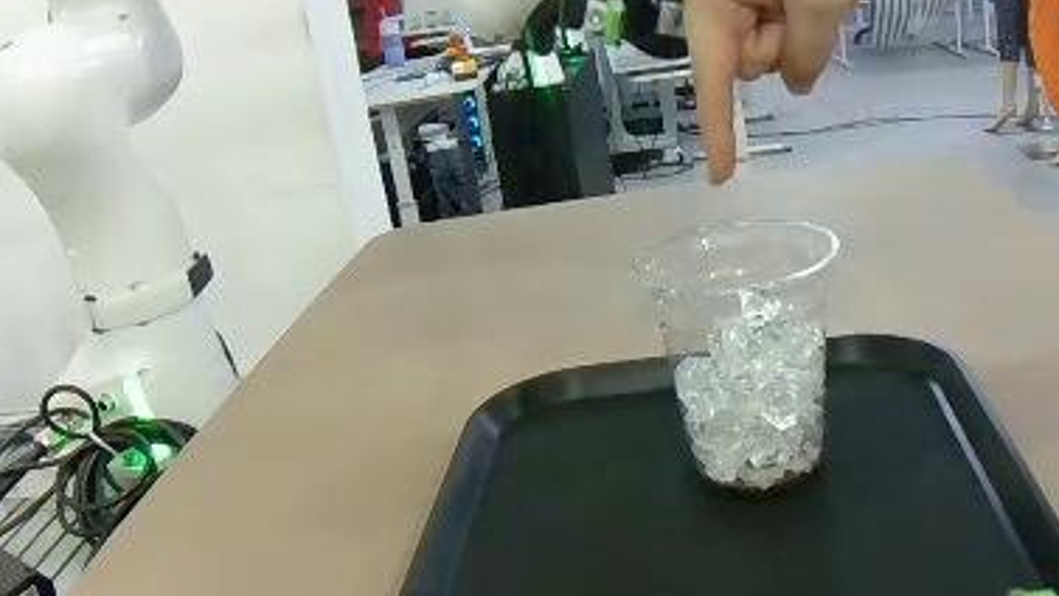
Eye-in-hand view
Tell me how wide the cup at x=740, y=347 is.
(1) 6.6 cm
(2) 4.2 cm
(1)
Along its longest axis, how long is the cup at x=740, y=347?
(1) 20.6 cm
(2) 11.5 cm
(2)
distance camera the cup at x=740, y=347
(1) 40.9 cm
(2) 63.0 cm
(1)
